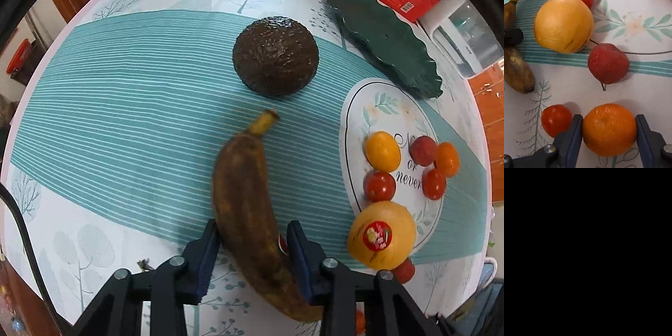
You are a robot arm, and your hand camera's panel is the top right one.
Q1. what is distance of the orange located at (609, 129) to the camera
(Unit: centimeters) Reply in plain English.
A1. The z-distance from the camera to the orange located at (609, 129) is 9.8 cm.

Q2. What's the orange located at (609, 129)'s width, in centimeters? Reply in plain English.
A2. From the image, the width of the orange located at (609, 129) is estimated at 3.8 cm.

